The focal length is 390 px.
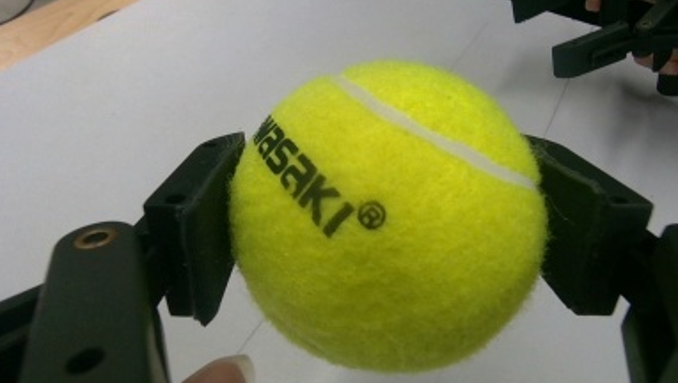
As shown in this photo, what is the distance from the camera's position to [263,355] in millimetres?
194

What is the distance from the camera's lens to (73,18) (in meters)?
0.403

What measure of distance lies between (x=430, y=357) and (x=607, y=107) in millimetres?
354

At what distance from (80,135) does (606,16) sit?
0.394m

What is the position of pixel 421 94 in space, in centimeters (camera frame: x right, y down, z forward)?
(1.3, -1.5, 6.1)

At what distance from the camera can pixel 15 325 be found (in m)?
0.066

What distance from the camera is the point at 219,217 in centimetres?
8.3

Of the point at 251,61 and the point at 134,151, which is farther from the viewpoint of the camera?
the point at 251,61

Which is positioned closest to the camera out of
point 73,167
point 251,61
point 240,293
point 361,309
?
point 361,309

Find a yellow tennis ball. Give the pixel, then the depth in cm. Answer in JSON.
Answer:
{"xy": [387, 215], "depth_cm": 5.2}

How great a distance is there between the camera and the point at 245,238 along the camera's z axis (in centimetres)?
6.6

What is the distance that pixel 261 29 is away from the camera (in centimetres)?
36.7

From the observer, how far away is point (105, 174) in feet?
0.842

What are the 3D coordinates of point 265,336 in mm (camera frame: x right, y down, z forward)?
(-38, 75, 200)

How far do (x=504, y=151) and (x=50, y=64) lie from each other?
15.02 inches

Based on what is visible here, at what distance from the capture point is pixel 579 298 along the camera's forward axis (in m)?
0.079

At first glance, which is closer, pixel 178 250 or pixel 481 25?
pixel 178 250
